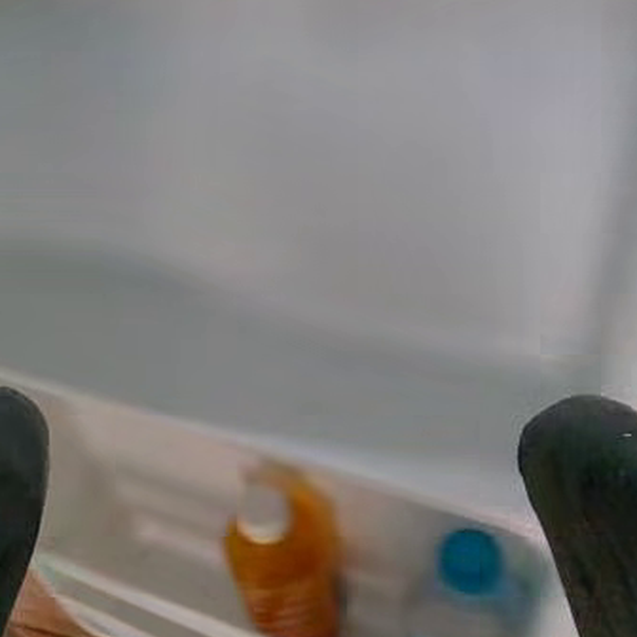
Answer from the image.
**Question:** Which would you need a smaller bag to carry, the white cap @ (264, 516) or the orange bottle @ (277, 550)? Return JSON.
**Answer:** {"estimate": "the white cap"}

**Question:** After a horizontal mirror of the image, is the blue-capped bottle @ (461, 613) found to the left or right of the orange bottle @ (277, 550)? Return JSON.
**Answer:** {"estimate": "left"}

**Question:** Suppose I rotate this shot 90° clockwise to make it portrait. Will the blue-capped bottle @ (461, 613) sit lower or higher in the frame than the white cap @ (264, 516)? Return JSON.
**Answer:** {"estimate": "lower"}

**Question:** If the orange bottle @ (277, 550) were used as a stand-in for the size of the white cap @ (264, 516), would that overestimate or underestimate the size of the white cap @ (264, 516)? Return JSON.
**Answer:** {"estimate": "overestimate"}

